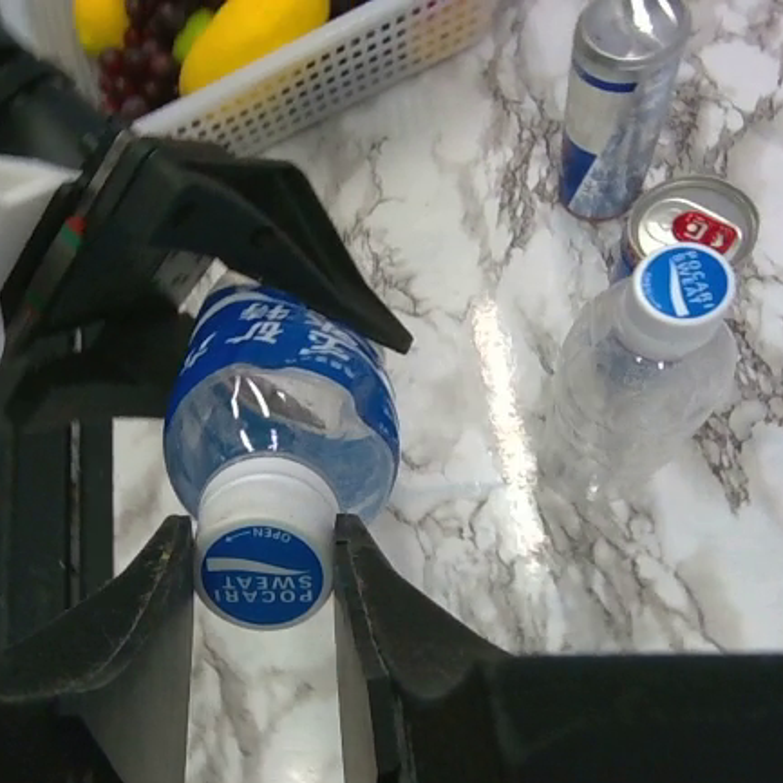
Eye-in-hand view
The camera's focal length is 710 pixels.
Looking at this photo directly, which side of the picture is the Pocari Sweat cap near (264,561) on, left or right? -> left
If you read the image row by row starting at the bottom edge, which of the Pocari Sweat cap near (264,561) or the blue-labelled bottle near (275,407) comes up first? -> the Pocari Sweat cap
